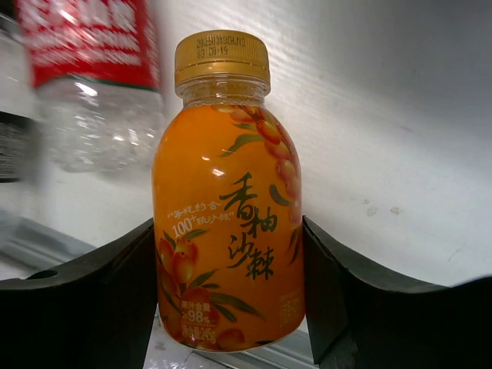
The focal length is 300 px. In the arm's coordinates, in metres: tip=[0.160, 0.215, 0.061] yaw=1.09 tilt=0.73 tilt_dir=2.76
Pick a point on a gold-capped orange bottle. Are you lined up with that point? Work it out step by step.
Gold-capped orange bottle: at (231, 231)
Where the gripper would land if lowered vertically: (233, 222)
Error right in the picture ≈ 0.007 m
Error up in the picture ≈ 0.011 m, after correcting for the viewing angle (in raw pixels, the point is below the landing spot)
Picture right, in the arm's axes = (cos(yaw), sin(yaw)) = (cos(1.09), sin(1.09)) = (0.462, 0.887)
Picture up, in the arm's axes = (-sin(yaw), cos(yaw)) = (-0.887, 0.462)
Move = error right × picture right + error up × picture up = 0.007 × (0.462, 0.887) + 0.011 × (-0.887, 0.462) = (-0.007, 0.011) m
New position = tip + move = (0.160, 0.215) + (-0.007, 0.011) = (0.153, 0.226) m
Length of the move = √((-0.007)² + 0.011²) = 0.013 m
Lined up (within 0.02 m)? 0.013 < 0.02, so yes
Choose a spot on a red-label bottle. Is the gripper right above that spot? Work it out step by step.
Red-label bottle: at (85, 77)
Where the gripper would land if lowered vertically: (233, 222)
Error right in the picture ≈ -0.065 m
Error up in the picture ≈ 0.069 m
Picture right, in the arm's axes = (cos(yaw), sin(yaw)) = (cos(1.09), sin(1.09)) = (0.462, 0.887)
Picture up, in the arm's axes = (-sin(yaw), cos(yaw)) = (-0.887, 0.462)
Move = error right × picture right + error up × picture up = -0.065 × (0.462, 0.887) + 0.069 × (-0.887, 0.462) = (-0.091, -0.026) m
New position = tip + move = (0.160, 0.215) + (-0.091, -0.026) = (0.069, 0.189) m
Length of the move = √((-0.091)² + (-0.026)²) = 0.095 m
Lined up (within 0.02 m)? 0.095 ≥ 0.02, so no
